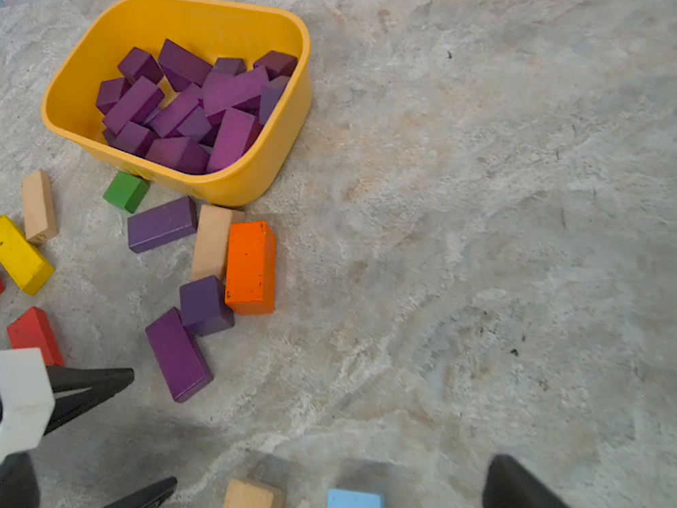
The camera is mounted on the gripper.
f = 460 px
With respect to the image's vertical axis, is the yellow storage bin @ [254, 180] displaced down or up from the flat bar @ [180, 354]?
1: up
2: down
Answer: 1: up
Is the flat bar @ [180, 354] positioned left of the gripper?
1: Yes
2: No
Answer: 1: Yes
Which horizontal side of the cube @ [204, 304] does the robot's hand occupy in the photo?
1: left
2: right
Answer: 2: right
To land on the cube @ [204, 304], should the yellow storage bin @ [254, 180] move up or down on screen?
1: down
2: up
Answer: 1: down
jaws right of the yellow storage bin @ [254, 180]?
1: No
2: Yes
Answer: 2: Yes
Would the fingertips undershoot the yellow storage bin @ [254, 180] if the gripper advanced 600 millimeters?
1: No
2: Yes
Answer: 1: No
